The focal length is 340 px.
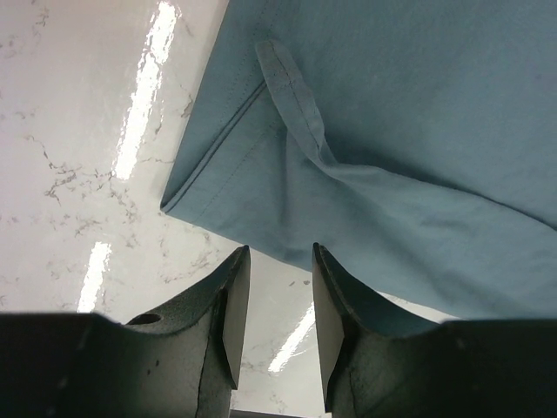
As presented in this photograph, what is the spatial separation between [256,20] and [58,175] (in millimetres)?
141

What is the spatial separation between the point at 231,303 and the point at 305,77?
0.463 ft

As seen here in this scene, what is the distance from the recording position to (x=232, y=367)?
0.099 metres

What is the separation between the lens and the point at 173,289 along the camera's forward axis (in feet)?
0.833

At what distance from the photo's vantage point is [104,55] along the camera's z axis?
16.8cm

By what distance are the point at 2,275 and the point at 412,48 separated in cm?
29.5

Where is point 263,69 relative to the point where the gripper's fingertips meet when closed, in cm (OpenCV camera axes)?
(-0.8, -8.4, 0.9)

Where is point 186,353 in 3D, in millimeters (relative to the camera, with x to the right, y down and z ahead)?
(-15, 22, 53)

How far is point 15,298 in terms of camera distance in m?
0.236

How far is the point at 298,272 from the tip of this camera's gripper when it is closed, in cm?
11.9

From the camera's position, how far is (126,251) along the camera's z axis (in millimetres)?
230

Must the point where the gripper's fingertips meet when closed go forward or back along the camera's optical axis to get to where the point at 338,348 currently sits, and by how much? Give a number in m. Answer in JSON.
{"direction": "back", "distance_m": 0.073}

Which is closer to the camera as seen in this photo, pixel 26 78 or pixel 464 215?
pixel 26 78

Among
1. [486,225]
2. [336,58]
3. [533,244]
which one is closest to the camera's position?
[336,58]

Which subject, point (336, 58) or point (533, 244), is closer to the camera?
point (336, 58)

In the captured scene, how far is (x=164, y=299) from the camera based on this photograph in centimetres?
25.7

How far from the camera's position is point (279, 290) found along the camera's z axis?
10.67 inches

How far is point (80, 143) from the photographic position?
0.619 ft

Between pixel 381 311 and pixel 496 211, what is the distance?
23.1 cm

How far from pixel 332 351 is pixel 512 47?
8.32 inches

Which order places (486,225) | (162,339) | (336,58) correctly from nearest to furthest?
(162,339), (336,58), (486,225)

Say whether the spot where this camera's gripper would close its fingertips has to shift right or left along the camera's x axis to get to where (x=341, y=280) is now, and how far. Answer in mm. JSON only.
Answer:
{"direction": "right", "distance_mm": 19}

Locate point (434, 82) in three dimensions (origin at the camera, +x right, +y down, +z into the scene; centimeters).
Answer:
(9.0, -7.6, 20.2)

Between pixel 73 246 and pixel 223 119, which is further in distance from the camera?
pixel 73 246

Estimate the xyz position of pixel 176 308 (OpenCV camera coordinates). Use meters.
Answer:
(-0.025, 0.023, 0.080)

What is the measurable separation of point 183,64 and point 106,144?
64 millimetres

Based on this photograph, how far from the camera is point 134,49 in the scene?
0.169 meters
